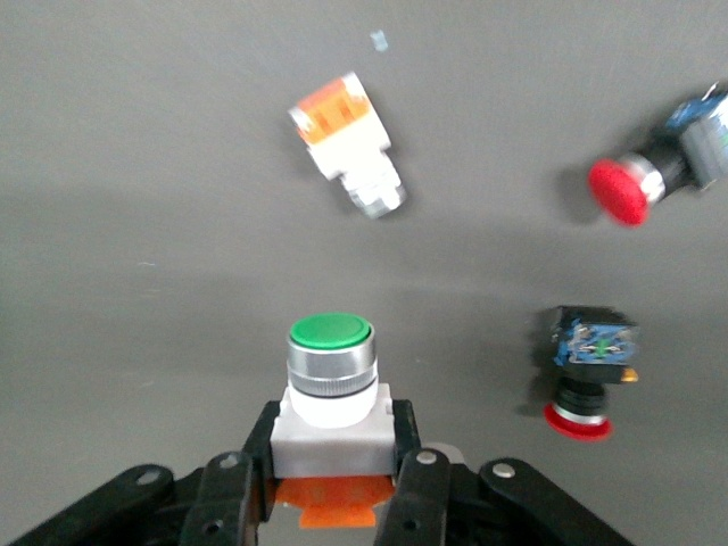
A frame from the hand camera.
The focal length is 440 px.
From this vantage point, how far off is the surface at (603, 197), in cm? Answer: 23
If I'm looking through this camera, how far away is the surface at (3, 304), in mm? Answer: 277
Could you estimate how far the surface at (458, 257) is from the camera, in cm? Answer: 26
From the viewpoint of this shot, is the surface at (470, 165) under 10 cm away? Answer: no
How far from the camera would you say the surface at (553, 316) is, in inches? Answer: 11
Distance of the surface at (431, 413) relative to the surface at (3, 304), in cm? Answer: 28
